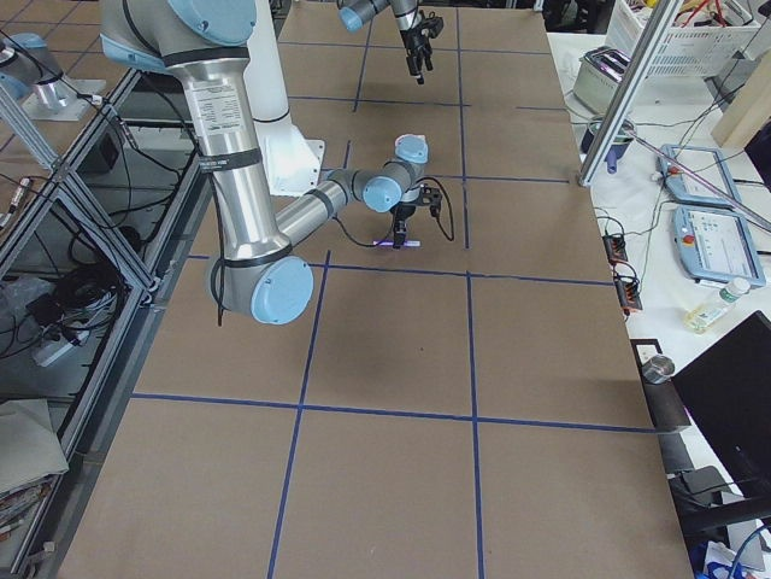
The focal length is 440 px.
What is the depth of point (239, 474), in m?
0.939
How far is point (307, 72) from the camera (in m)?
1.819
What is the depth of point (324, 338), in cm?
112.4
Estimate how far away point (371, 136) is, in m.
1.587
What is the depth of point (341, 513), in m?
0.898
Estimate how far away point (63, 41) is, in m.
2.012
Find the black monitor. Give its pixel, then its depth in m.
(725, 392), 0.858 m
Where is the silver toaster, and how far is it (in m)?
(601, 70), 1.751 m
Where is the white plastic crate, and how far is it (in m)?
(701, 34), 1.831 m
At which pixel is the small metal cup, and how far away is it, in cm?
(658, 369), 108.7 cm
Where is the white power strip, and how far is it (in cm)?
(42, 356), 186.8 cm
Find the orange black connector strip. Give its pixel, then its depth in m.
(629, 290), 1.280 m
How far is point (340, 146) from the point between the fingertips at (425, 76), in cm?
37.6
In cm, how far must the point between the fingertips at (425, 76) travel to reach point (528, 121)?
41.9
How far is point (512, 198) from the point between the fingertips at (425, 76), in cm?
52.4
